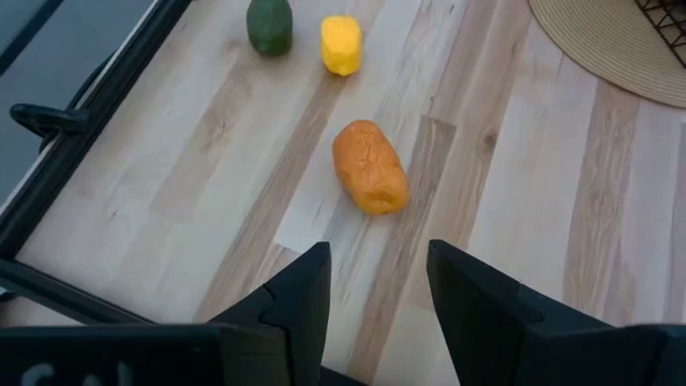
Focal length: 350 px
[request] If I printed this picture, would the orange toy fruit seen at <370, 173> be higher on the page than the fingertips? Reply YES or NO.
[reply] YES.
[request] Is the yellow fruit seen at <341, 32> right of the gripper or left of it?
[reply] I'm going with left.
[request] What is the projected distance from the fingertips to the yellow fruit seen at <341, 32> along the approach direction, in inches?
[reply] 12 inches or so.
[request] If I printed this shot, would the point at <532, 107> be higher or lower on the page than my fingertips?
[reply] The point at <532, 107> is higher in the shot.
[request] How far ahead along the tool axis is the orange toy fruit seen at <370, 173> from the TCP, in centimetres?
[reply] The orange toy fruit seen at <370, 173>: 19 centimetres.
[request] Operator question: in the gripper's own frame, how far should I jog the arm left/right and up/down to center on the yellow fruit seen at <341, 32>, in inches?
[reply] You'd move 1 inch to the left and 4 inches up.
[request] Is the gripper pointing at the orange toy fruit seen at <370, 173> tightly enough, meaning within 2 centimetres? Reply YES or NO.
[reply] NO
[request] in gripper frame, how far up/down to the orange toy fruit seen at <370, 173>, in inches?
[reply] It's 1 inch down.
